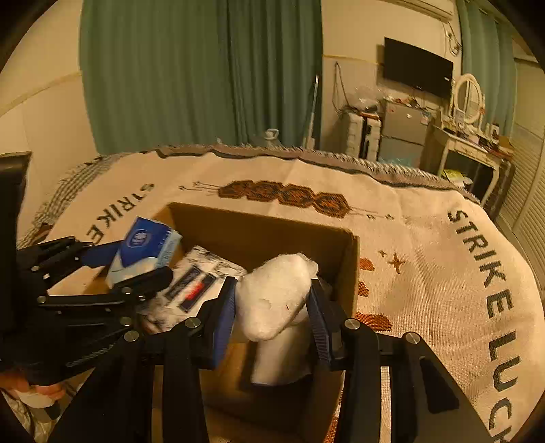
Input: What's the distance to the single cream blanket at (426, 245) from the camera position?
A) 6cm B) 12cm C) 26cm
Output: C)
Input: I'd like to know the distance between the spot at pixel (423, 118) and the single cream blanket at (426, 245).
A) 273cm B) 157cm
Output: B)
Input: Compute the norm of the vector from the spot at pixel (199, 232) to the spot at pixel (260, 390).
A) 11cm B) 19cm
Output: B)
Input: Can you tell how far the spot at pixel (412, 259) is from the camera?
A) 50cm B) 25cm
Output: B)
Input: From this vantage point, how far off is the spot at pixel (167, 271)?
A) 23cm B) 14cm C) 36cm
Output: B)
